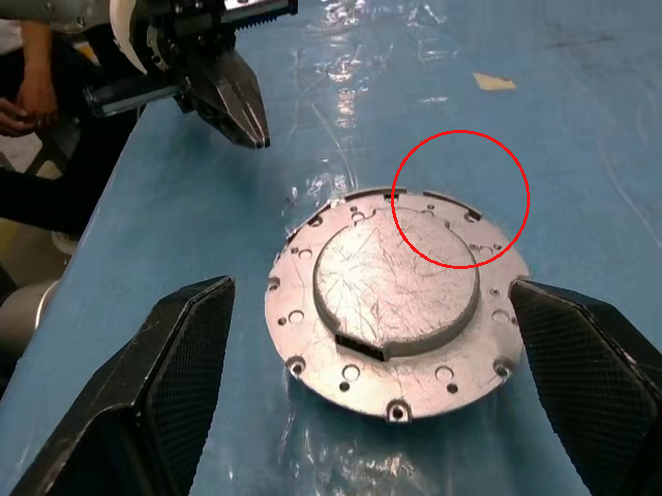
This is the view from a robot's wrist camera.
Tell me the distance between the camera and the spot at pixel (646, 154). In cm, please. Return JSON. {"answer_cm": 23.7}
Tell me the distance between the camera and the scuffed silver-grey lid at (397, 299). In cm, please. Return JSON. {"answer_cm": 13.6}
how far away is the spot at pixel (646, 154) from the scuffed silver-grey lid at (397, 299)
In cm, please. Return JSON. {"answer_cm": 20.4}
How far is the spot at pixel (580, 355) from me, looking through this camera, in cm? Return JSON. {"answer_cm": 7.4}
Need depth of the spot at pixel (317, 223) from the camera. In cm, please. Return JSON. {"answer_cm": 17.4}
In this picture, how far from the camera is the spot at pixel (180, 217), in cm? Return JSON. {"answer_cm": 24.4}
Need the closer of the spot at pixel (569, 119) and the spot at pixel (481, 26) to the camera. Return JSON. {"answer": "spot at pixel (569, 119)"}
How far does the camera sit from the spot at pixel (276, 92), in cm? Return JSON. {"answer_cm": 32.9}
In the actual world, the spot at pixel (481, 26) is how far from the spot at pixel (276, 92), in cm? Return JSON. {"answer_cm": 20.2}
